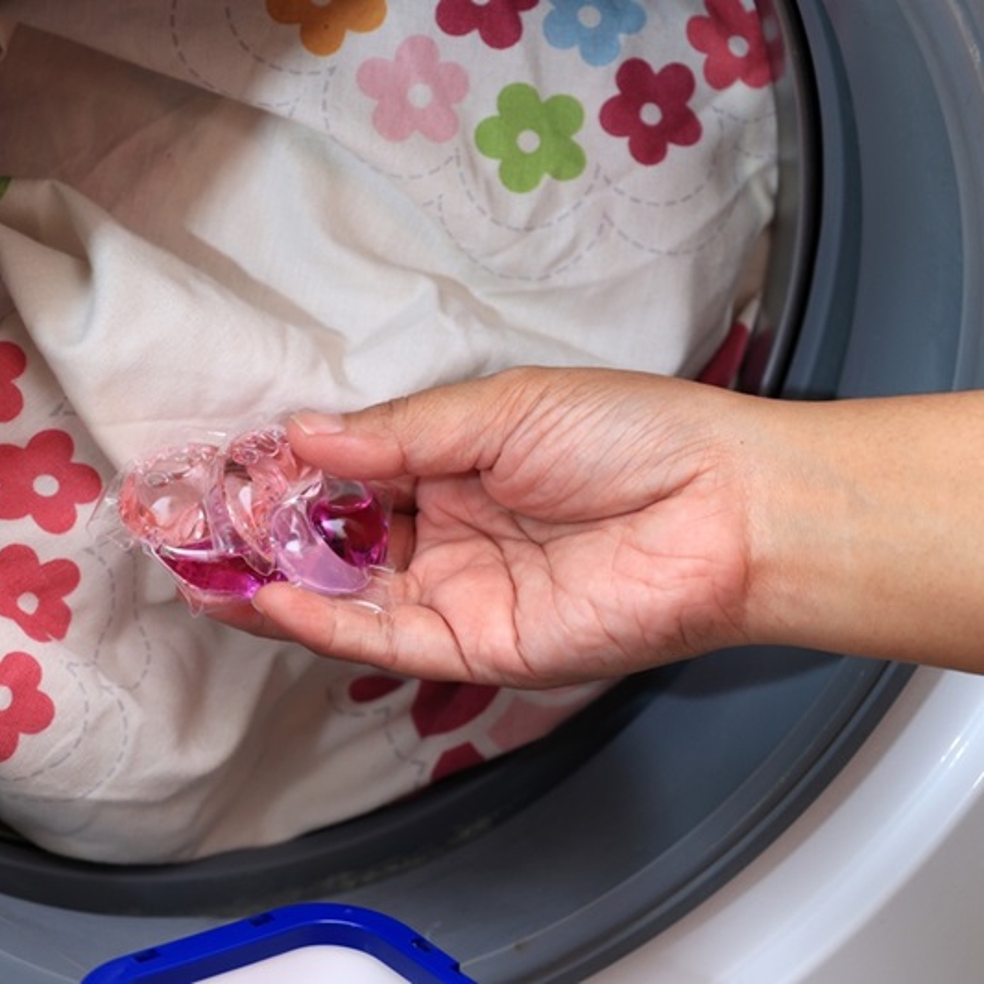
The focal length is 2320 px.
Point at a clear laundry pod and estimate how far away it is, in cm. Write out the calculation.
Position in the image: (252, 519)
Edge pixels: (108, 497), (388, 541)
Size in pixels = √((388 − 108)² + (541 − 497)²) = 283 px
Physical size ≈ 7.0 cm
Distance = focal length × physical size / size in pixels = 2320 × 7.0 / 283 = 57.4 cm
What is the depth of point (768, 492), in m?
0.538
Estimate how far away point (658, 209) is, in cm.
59.8
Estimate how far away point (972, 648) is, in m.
0.516
